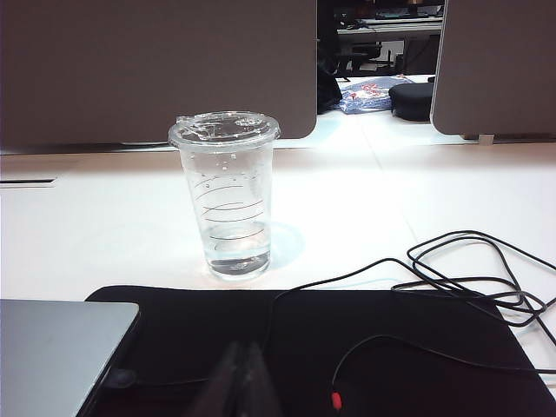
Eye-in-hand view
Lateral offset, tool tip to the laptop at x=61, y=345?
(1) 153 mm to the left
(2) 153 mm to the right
(1) 153 mm to the left
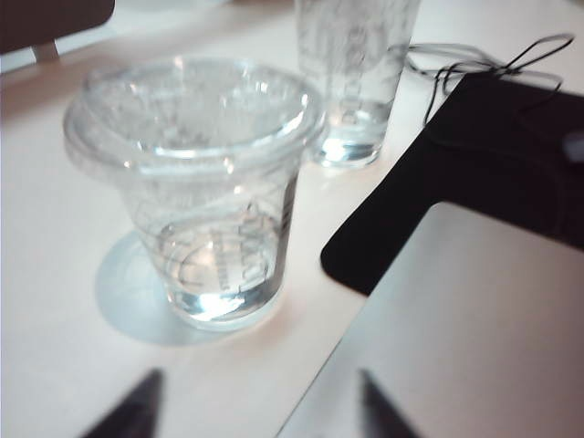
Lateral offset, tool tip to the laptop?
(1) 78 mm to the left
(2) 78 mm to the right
(2) 78 mm to the right
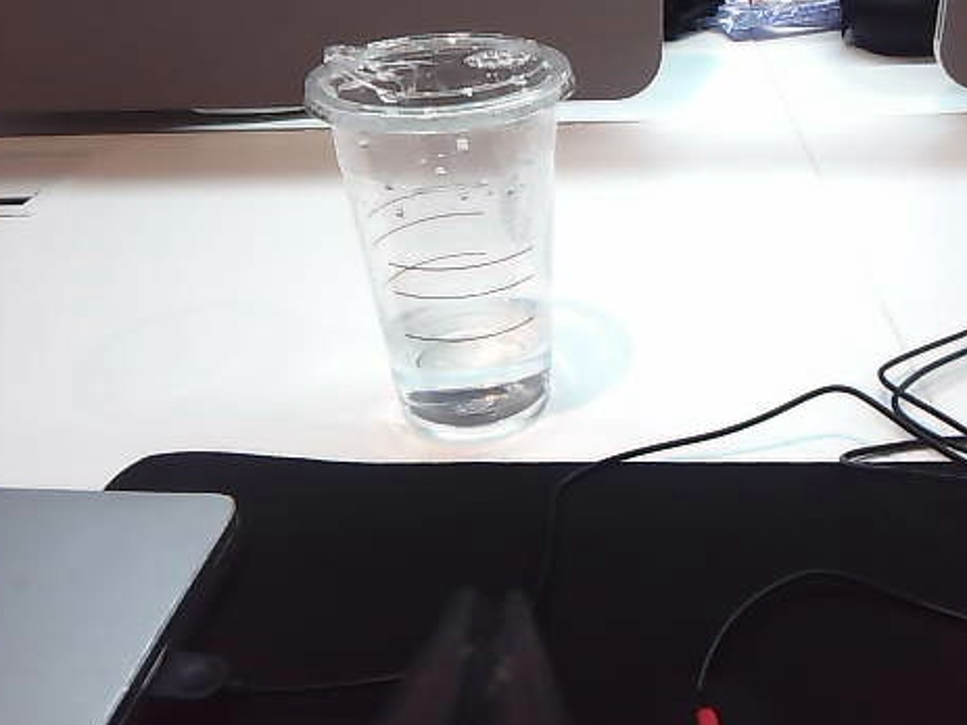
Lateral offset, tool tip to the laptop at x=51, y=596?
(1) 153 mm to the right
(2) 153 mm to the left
(2) 153 mm to the left
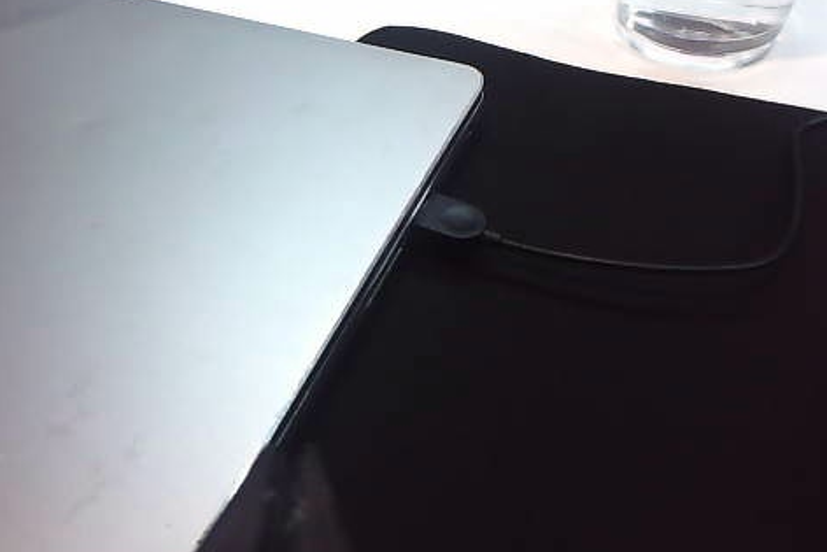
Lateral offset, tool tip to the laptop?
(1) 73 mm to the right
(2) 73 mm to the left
(2) 73 mm to the left
